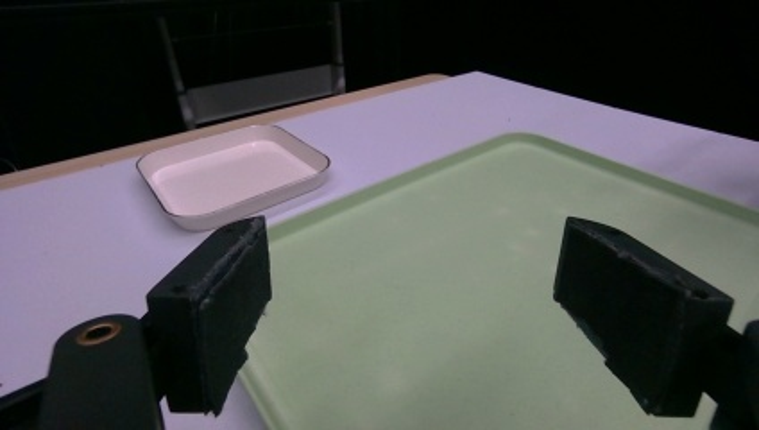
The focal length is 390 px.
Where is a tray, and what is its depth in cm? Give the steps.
Location: (217, 178)
Endpoints: (156, 197), (319, 154)
Size in pixels = sqrt((319 - 156)^2 + (197 - 154)^2) = 169 px
Actual size: about 15.6 cm
Distance = focal length * actual size / size in pixels = 390 * 15.6 / 169 = 36.0 cm
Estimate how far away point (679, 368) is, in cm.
6.2
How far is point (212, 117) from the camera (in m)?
1.733
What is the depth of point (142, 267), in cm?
28.3
